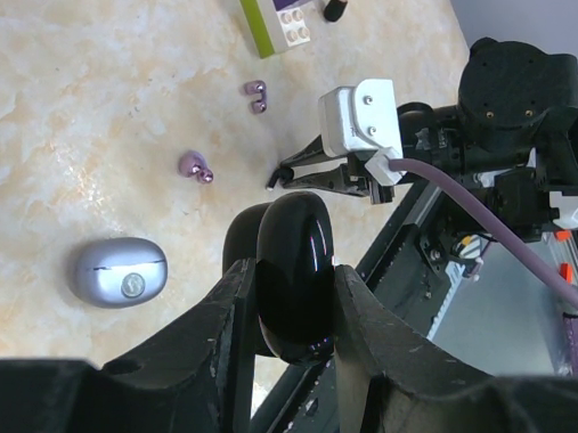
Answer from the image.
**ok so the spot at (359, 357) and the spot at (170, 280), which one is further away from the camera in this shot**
The spot at (170, 280) is further.

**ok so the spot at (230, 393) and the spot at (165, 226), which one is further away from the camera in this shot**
The spot at (165, 226) is further.

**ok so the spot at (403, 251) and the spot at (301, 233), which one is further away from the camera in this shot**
The spot at (403, 251) is further.

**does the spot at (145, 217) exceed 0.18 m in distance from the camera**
Yes

